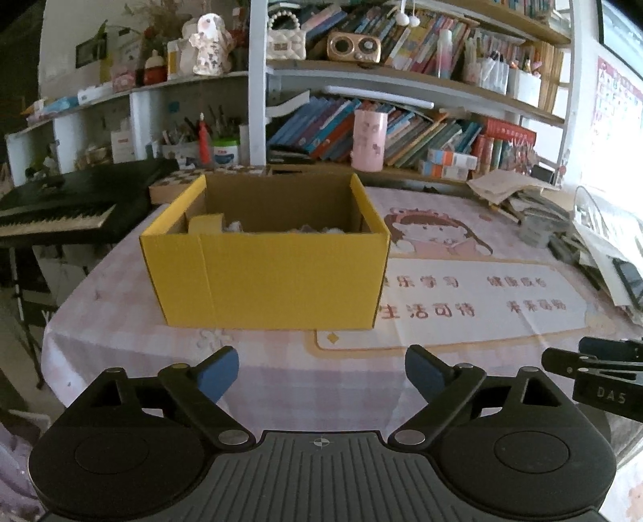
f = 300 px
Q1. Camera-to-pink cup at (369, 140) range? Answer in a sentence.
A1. The pink cup at (369, 140) has a depth from the camera of 71.4 cm.

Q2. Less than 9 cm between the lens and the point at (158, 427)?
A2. Yes

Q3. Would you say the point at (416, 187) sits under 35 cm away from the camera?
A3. No

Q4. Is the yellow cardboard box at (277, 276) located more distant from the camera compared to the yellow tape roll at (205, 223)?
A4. No

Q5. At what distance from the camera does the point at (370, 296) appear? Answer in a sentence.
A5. The point at (370, 296) has a depth from the camera of 30.6 cm.

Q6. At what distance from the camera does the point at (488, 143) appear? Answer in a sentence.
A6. Measured from the camera, the point at (488, 143) is 77.7 cm away.

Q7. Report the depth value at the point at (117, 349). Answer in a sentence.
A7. The camera depth at the point at (117, 349) is 27.8 cm.

